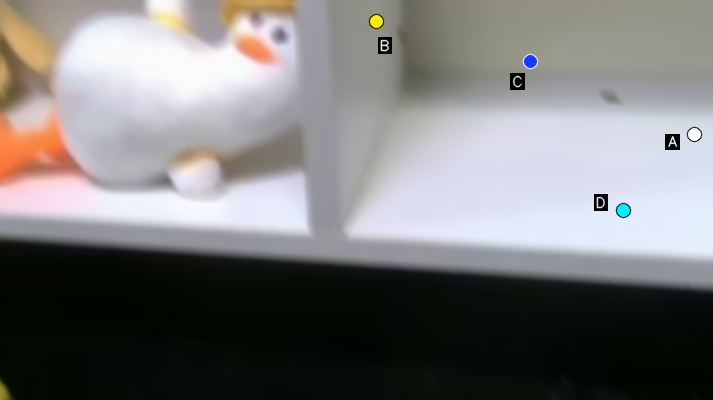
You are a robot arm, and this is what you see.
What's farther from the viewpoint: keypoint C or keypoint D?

keypoint C

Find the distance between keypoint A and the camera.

15.7 inches

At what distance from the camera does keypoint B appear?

15.0 inches

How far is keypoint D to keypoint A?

3.5 inches

